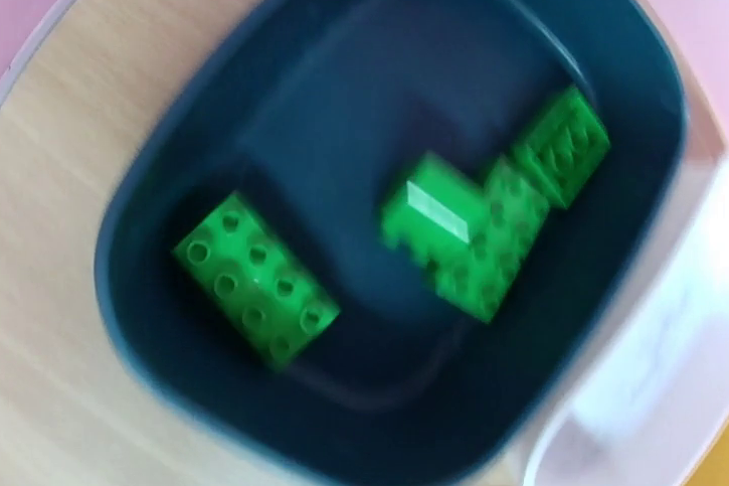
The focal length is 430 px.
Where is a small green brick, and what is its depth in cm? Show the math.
Position in the image: (275, 304)
Edges: (202, 222), (309, 342)
Span in the image = √((309 - 202)² + (342 - 222)²) = 161 px
True span ≈ 6.5 cm
Distance = focal length · true span / span in the image = 430 · 6.5 / 161 = 17.4 cm
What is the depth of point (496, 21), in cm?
16.6
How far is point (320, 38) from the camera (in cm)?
15.1
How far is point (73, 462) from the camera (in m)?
0.186
